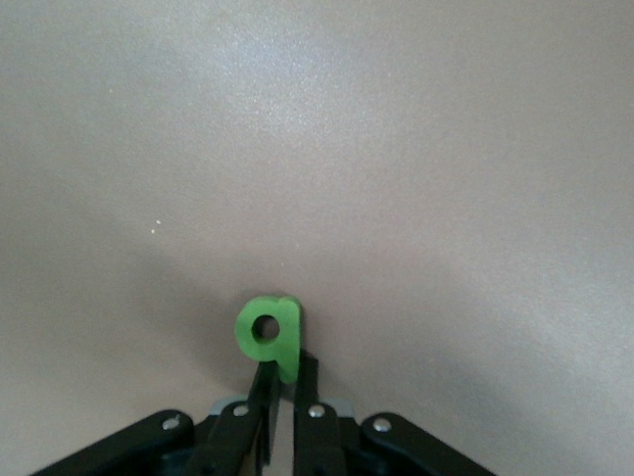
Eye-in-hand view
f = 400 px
Query: i need the depth for the green letter near [271, 335]
(Unit: m) Leave out the unit.
Result: 0.150
Query: Along the viewing direction, how far away is the spot at pixel [4, 27]? (Unit: m) Leave out the unit.
Result: 0.151
Query: If I'm looking through this camera, how far away is the spot at pixel [239, 432]? (Unit: m) Leave out the unit.
Result: 0.107
Query: How far away does the spot at pixel [385, 193] sit from the point where this was shot? (Unit: m) Leave out the unit.
Result: 0.151
